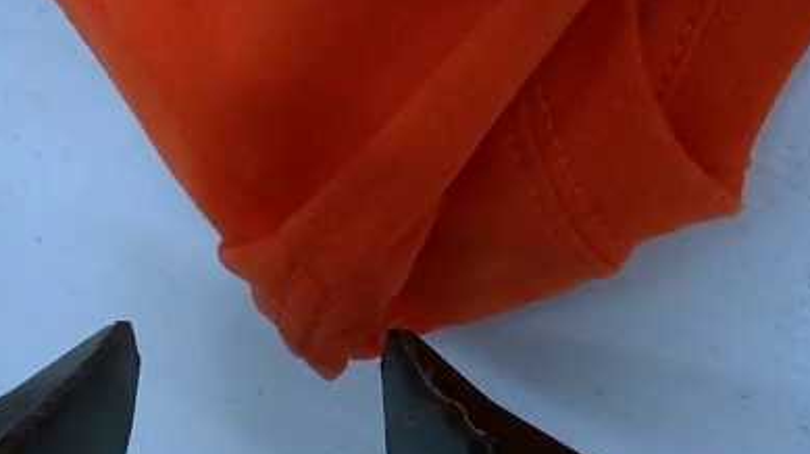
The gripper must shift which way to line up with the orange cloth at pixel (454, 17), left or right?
Right
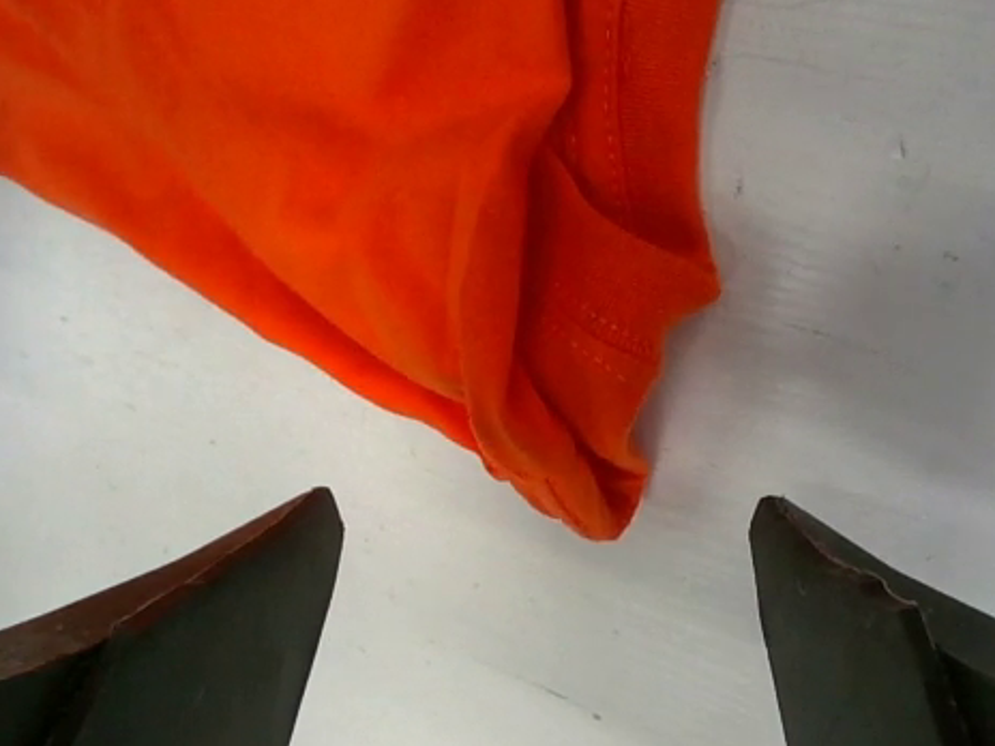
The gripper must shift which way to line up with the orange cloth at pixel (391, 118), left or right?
Left
